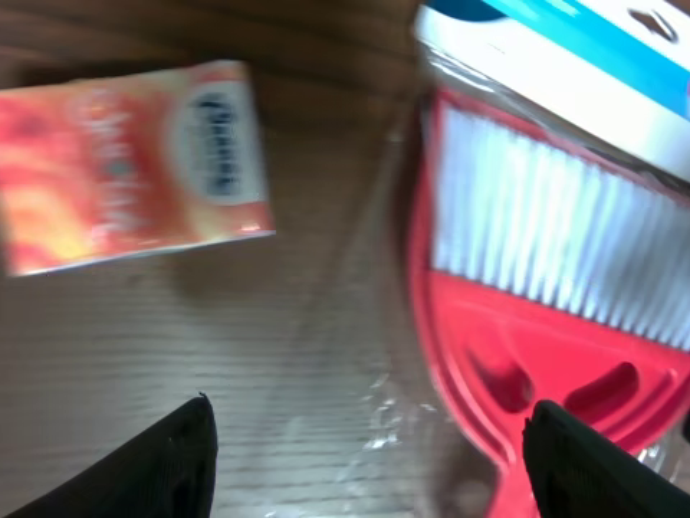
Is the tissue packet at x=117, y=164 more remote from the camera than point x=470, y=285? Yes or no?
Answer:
no
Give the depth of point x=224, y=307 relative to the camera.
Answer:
17.2 cm
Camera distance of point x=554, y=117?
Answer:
18.9 cm
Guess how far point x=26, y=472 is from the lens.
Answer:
16.5 cm
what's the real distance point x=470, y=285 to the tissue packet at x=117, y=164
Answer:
12.2 cm
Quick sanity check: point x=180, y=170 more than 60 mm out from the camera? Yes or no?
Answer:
yes
